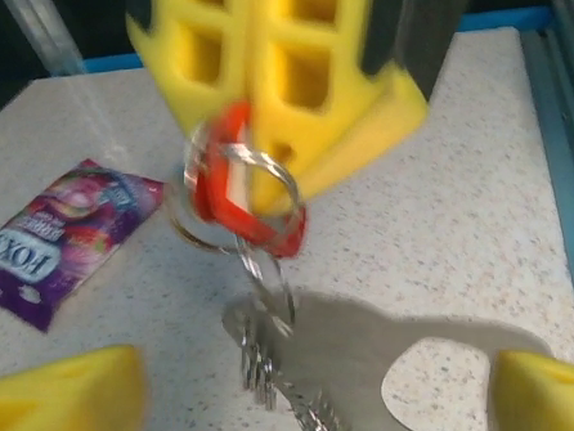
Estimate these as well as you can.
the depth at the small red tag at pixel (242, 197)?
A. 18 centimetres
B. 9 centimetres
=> B
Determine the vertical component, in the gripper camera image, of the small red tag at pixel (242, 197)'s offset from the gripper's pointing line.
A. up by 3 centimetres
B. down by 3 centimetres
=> A
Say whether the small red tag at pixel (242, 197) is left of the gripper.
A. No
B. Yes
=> B
